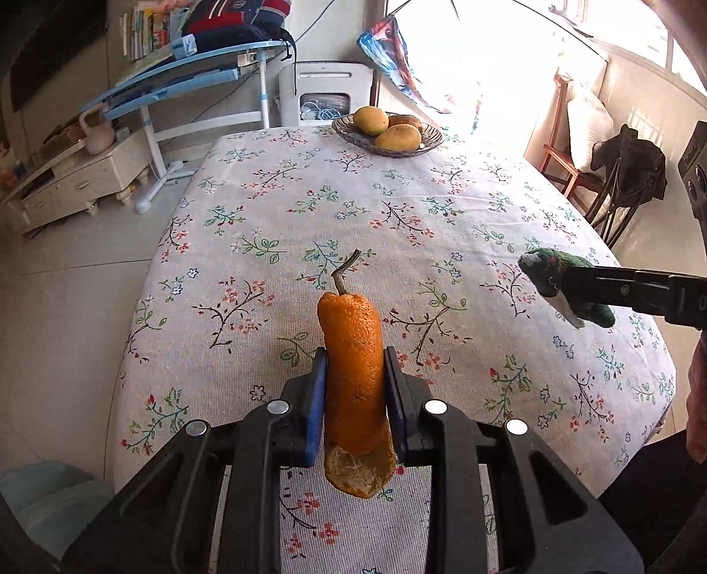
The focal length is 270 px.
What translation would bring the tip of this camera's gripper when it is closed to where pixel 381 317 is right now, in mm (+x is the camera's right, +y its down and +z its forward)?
(17, -17, 30)

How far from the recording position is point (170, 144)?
1059 mm

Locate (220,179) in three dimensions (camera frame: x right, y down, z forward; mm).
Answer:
(-139, -114, 247)

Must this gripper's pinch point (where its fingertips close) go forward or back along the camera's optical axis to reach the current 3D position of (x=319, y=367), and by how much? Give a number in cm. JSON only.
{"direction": "back", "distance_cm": 3.0}

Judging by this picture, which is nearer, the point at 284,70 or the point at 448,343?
the point at 448,343

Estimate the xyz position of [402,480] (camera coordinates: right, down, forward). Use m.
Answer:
(0.023, 0.090, 0.102)

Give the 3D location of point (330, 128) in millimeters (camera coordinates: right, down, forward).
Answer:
(-30, -225, 340)

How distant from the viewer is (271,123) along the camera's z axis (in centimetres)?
96.9

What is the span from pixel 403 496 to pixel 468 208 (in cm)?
24.4

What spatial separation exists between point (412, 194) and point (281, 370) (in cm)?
20.0

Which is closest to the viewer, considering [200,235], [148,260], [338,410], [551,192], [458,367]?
[338,410]

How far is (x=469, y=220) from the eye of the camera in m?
0.229

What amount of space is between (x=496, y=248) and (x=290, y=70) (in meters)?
0.988

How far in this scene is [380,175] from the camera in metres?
0.267

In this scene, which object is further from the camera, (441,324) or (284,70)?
(284,70)

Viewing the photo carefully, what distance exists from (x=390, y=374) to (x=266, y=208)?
183 millimetres

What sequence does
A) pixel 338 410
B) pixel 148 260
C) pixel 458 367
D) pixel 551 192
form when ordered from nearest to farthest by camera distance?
pixel 338 410, pixel 458 367, pixel 551 192, pixel 148 260

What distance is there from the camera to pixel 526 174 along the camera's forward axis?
12.49 inches

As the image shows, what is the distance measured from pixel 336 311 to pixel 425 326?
65 mm

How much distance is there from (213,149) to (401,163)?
24.4 cm

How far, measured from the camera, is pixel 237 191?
0.236 m

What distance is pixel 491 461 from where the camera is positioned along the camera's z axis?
0.060m

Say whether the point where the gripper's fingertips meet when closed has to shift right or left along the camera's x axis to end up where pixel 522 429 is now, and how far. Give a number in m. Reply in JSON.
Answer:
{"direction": "right", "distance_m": 0.049}

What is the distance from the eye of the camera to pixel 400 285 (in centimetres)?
17.8

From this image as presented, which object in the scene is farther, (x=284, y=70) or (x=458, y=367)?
(x=284, y=70)

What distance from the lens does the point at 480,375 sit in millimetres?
139

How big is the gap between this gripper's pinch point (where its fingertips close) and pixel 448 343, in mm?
61
